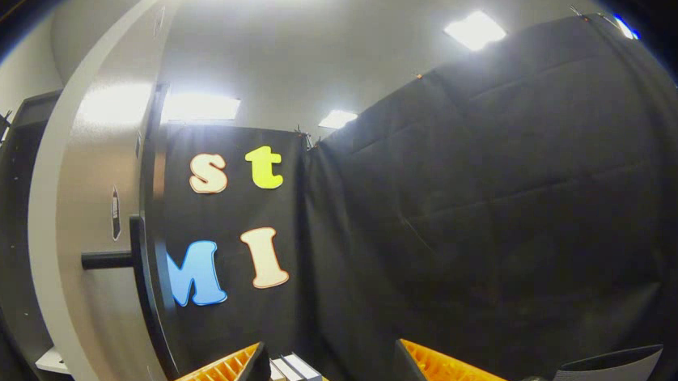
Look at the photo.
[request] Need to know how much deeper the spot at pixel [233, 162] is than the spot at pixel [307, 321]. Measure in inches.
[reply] 8.0 inches.
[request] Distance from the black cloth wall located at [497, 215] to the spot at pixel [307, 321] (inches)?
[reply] I get 37.1 inches.
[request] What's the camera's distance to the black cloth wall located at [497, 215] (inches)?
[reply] Close to 23.9 inches.
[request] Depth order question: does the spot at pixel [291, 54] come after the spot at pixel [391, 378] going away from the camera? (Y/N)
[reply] Y.
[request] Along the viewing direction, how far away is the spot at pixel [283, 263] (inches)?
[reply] That's 45.2 inches.
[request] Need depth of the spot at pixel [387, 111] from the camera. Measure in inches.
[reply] Approximately 39.3 inches.
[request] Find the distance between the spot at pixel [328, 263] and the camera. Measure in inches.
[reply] Roughly 45.1 inches from the viewpoint.
